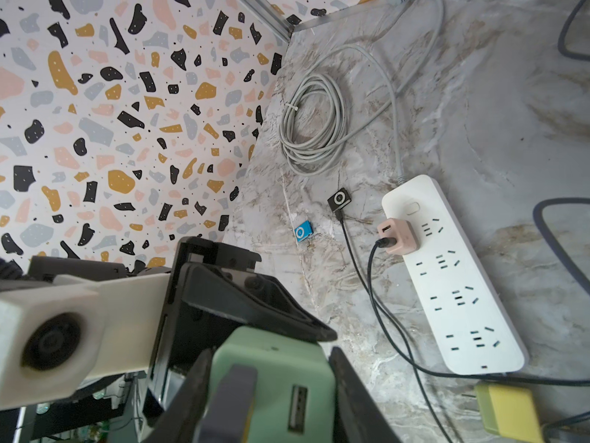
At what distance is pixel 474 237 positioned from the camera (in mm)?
338

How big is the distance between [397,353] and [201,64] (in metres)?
0.739

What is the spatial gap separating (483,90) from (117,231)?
81.9cm

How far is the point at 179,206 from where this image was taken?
72.4 cm

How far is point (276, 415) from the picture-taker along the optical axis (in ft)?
0.243

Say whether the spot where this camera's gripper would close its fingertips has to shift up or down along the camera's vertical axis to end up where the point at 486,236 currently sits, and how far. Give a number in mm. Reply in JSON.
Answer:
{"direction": "up", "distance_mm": 33}

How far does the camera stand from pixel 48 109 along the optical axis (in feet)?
1.582

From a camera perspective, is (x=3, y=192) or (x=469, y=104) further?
(x=3, y=192)

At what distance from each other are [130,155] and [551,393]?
82.2cm

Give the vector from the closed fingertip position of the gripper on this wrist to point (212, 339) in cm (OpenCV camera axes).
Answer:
(-3.8, 1.2, 4.1)

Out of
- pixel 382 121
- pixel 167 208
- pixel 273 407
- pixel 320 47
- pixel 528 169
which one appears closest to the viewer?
pixel 273 407

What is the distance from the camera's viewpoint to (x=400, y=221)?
0.340 m

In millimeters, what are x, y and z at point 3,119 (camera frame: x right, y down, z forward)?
(-596, -194, 446)

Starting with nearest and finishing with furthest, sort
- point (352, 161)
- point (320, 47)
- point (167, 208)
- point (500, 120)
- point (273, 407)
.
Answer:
point (273, 407) → point (500, 120) → point (352, 161) → point (320, 47) → point (167, 208)

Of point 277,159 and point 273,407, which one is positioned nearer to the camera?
point 273,407

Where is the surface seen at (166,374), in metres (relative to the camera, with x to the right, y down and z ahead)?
(-0.065, 0.071, 0.119)

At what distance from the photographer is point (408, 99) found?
430mm

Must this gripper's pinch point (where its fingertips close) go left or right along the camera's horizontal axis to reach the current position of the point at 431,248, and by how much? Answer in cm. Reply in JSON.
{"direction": "right", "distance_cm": 18.4}

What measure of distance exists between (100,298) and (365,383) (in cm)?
40.9

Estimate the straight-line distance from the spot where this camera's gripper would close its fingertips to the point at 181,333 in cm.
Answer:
5.9

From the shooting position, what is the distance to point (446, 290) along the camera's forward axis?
323mm

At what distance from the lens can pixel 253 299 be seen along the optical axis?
0.371ft

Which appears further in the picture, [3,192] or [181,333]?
[3,192]

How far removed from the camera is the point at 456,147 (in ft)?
1.214

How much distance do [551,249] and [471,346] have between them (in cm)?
12.7

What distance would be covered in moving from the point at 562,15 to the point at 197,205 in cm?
77.9

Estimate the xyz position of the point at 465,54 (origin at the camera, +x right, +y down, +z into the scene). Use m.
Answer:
(0.243, -0.225, 0.384)
